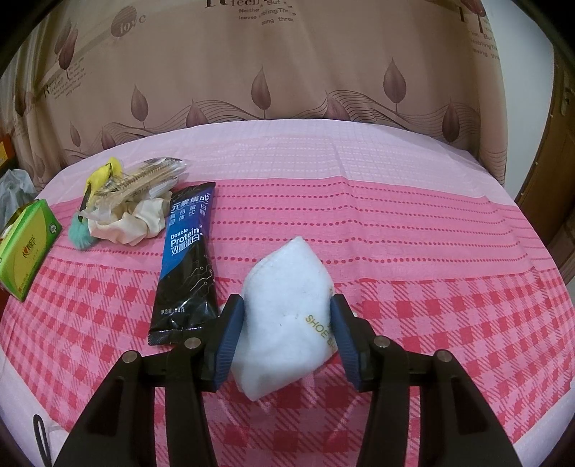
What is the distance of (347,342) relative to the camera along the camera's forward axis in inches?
3.24

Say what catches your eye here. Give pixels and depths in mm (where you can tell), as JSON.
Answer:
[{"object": "cream cloth", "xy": [132, 223], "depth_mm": 165}, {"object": "green tissue pack", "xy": [25, 247]}, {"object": "white folded shoe cloth", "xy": [287, 308], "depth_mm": 111}, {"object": "pink checked tablecloth", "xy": [431, 287], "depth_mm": 146}, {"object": "black protein sachet", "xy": [187, 259], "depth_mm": 148}, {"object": "clear packet", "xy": [140, 179]}]

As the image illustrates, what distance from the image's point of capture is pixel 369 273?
0.158 meters

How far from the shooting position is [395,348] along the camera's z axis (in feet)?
0.230

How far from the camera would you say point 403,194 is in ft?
0.727

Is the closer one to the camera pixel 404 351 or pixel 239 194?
pixel 404 351

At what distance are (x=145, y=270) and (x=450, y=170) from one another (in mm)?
419

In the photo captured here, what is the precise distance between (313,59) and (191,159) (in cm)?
26.4

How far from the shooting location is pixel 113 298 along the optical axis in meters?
0.136

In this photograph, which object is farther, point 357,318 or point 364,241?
point 364,241

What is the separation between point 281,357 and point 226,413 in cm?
4.8

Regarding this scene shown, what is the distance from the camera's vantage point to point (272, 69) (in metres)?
0.296

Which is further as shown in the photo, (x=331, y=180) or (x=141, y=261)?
(x=331, y=180)

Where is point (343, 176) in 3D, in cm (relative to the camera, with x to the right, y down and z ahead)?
(6.5, -7.5, 24.0)

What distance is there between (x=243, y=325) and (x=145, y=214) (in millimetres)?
145

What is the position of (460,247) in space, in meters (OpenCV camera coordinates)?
(0.175, 0.005, 0.171)

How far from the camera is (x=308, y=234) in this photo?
18.5 cm

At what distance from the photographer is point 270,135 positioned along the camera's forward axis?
31.8cm
